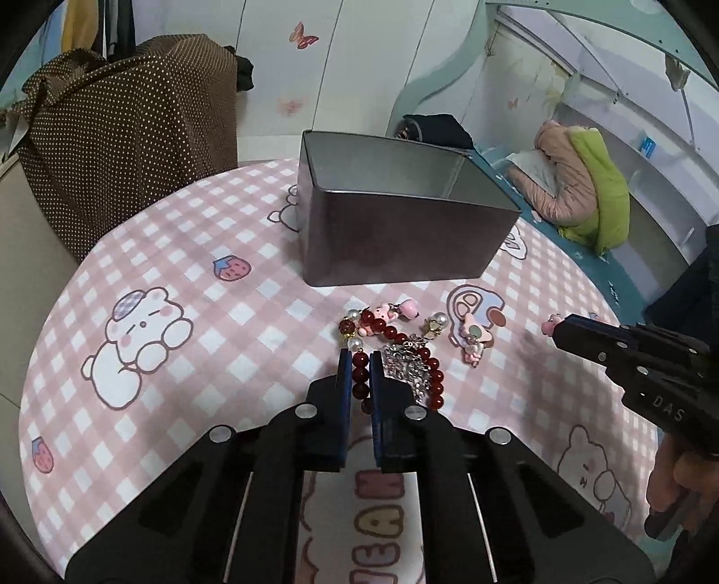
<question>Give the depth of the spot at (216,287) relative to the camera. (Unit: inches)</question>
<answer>6.1 in.</answer>
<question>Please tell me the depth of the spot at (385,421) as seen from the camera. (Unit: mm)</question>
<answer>72 mm.</answer>
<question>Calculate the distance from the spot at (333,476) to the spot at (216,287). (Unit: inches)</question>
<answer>4.9 in.</answer>
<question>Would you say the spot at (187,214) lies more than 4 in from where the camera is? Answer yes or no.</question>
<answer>Yes.</answer>
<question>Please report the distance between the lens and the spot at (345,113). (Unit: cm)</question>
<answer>110.9 cm.</answer>
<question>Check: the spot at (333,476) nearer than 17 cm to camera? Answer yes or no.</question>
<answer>Yes.</answer>
